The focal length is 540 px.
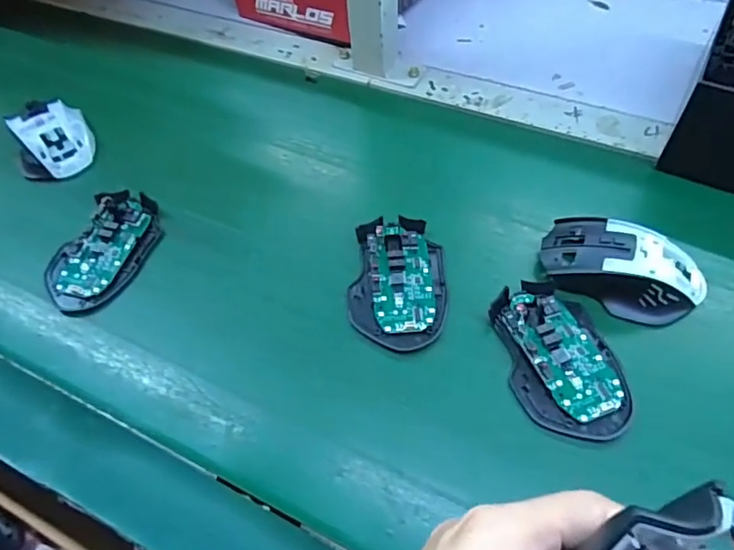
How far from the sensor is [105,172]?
1.653 ft

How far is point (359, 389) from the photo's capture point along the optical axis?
373mm

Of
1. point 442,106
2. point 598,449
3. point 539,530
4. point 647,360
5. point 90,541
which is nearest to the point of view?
point 539,530

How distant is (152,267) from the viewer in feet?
1.45

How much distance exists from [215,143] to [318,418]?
30.1 cm

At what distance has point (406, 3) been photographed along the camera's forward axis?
0.63 meters

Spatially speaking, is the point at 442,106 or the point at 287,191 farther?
the point at 442,106

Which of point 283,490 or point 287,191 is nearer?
point 283,490

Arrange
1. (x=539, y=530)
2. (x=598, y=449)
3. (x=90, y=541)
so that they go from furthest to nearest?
(x=90, y=541) > (x=598, y=449) > (x=539, y=530)

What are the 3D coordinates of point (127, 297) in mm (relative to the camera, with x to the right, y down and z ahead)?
(-189, 18, 427)

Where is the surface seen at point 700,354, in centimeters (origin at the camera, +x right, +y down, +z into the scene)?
(23.0, 5.5, 37.2)

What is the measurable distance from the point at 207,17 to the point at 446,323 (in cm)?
51.1

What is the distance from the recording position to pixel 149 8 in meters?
0.69

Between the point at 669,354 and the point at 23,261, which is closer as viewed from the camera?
the point at 669,354

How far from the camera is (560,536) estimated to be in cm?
17.3

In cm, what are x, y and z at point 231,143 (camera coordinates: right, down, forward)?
(-13.1, -12.7, 52.5)

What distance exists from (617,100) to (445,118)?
173 mm

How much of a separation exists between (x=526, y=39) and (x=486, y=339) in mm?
390

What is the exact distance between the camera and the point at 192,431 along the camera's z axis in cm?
36.2

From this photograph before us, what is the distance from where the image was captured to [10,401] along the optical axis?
1.260 ft

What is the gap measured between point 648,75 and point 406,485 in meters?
0.48

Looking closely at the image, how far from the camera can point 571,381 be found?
35.6 centimetres

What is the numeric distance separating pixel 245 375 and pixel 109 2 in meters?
0.58
